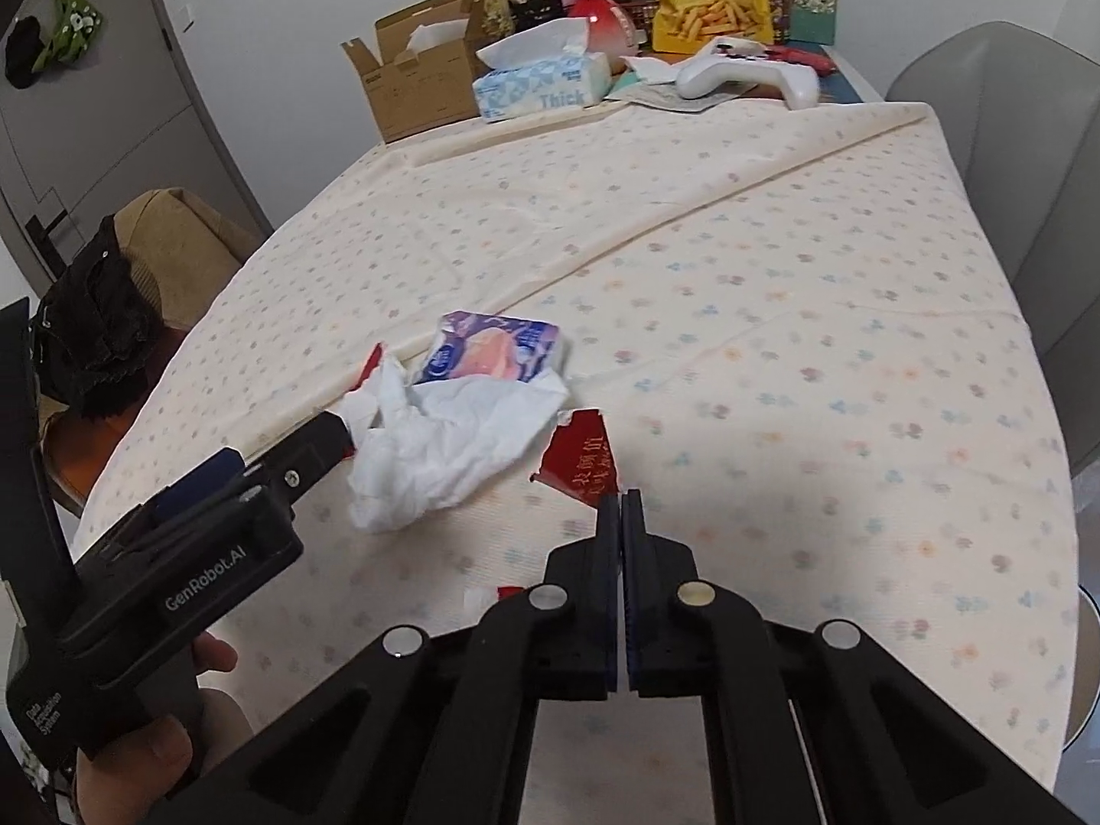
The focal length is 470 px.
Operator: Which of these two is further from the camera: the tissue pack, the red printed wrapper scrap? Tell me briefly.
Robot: The tissue pack is more distant.
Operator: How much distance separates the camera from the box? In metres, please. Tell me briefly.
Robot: Roughly 0.458 m.
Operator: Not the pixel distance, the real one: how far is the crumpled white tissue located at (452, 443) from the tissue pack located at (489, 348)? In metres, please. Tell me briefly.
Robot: ~0.053 m
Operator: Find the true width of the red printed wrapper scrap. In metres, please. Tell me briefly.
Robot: Just about 0.020 m.
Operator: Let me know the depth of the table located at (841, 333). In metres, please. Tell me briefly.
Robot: Its depth is about 0.216 m.
